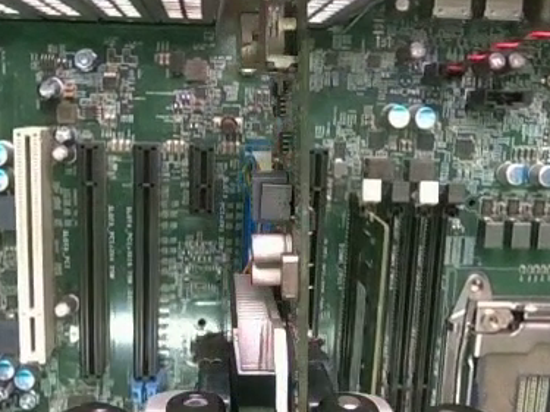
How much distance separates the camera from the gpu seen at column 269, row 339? 13.0 cm.
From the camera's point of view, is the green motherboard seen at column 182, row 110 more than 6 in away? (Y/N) Y.
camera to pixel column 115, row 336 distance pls 22.1 cm.
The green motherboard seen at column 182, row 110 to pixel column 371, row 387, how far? 13.0 cm.
